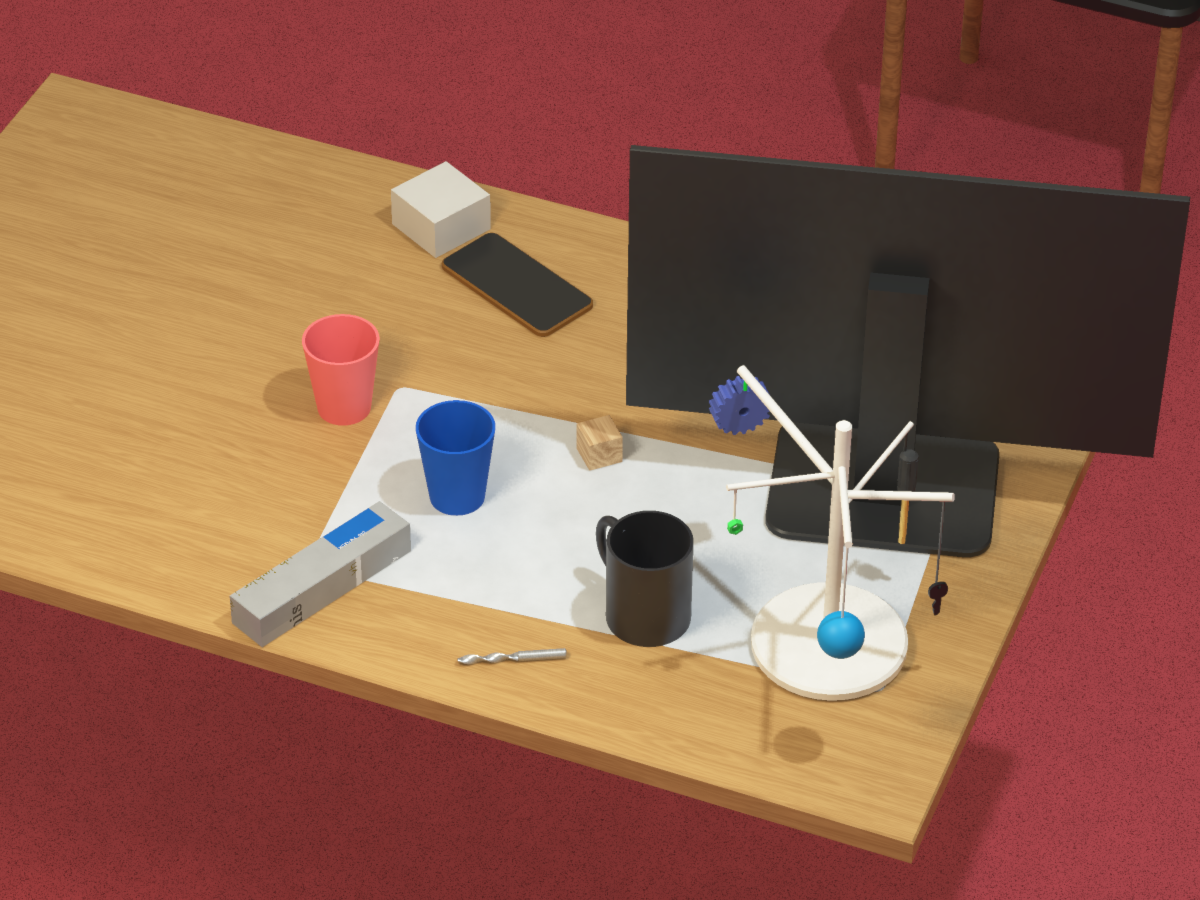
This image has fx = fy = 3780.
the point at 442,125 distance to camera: 5.49 metres
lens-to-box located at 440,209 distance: 3.95 metres
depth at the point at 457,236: 3.97 metres
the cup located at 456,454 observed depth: 3.61 metres
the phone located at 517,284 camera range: 3.92 metres
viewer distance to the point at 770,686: 3.51 metres
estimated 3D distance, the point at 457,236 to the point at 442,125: 1.54 metres
